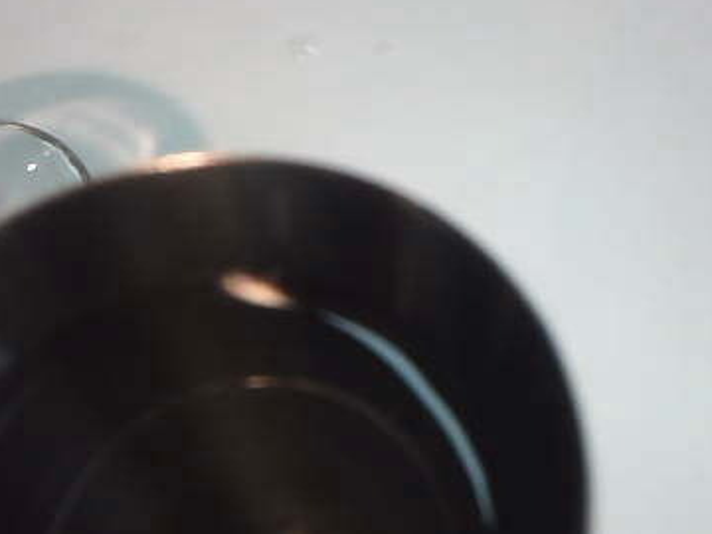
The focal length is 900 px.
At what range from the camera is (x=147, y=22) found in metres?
0.249

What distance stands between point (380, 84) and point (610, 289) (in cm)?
8.0

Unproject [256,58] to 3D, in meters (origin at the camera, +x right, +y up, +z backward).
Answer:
(-0.026, 0.054, -0.238)

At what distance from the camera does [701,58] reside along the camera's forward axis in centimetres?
22.6

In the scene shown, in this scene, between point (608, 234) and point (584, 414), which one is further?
point (608, 234)

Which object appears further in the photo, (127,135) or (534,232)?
(127,135)

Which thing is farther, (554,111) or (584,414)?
(554,111)

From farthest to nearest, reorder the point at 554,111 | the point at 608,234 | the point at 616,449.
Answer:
the point at 554,111
the point at 608,234
the point at 616,449

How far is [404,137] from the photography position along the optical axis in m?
0.220

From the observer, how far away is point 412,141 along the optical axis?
0.219 m

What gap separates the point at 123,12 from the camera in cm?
25.1

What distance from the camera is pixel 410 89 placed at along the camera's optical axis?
0.749ft

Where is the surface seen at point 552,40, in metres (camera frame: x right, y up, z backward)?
(0.051, 0.058, -0.233)

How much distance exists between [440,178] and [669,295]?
5.8cm

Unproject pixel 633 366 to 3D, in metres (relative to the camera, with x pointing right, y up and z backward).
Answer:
(0.057, -0.020, -0.182)

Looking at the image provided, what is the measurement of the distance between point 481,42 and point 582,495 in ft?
0.402

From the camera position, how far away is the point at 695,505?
0.544 ft

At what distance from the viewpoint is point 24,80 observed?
0.240 metres

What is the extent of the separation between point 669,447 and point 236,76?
0.140 m

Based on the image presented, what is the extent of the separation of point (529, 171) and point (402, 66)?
0.151 feet

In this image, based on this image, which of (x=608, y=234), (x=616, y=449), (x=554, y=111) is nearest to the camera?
(x=616, y=449)

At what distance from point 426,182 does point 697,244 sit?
0.062 m

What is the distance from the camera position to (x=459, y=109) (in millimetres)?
223
